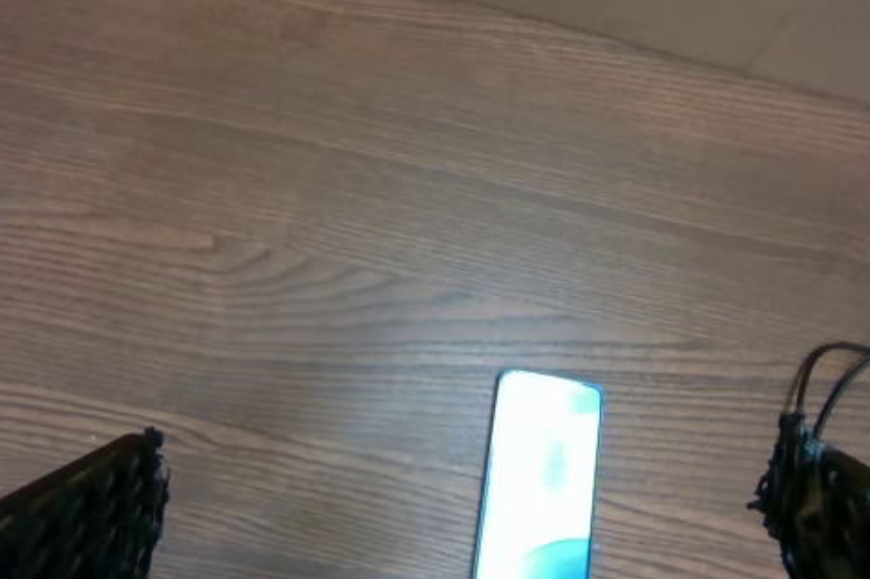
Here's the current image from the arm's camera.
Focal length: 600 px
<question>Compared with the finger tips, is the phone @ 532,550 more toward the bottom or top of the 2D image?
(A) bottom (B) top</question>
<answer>A</answer>
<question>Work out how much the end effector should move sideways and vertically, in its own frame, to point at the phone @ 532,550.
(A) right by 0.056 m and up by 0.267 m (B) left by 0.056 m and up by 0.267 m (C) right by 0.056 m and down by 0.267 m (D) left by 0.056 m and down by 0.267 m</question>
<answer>C</answer>
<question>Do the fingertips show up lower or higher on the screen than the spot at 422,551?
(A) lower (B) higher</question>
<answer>B</answer>
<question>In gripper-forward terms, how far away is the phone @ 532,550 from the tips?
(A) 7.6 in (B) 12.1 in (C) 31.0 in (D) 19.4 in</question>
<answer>A</answer>
